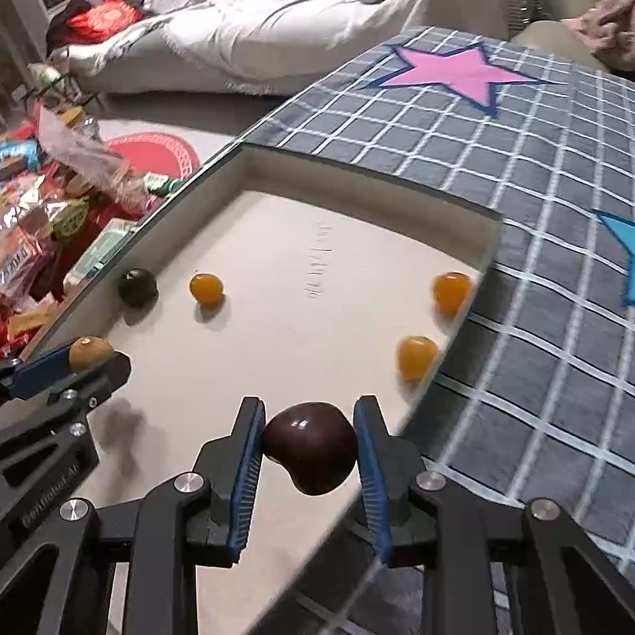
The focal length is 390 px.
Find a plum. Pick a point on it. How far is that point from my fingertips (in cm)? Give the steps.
Where the fingertips would meet: pixel (310, 419), depth ≈ 12.9 cm
Plum: pixel (311, 446), depth ≈ 10.2 cm
Ahead = object depth - fingertip depth = 10.2 - 12.9 = -2.7 cm
Right of the fingertips ≈ 0.0 cm
Down from the fingertips ≈ 0.0 cm
Distance = √(ahead² + right² + down²) = √((-2.7)² + 0.0² + 0.0²) = 2.7 cm
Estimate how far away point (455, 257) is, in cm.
22.4
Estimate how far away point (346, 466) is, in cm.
10.5
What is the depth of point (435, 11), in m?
0.658
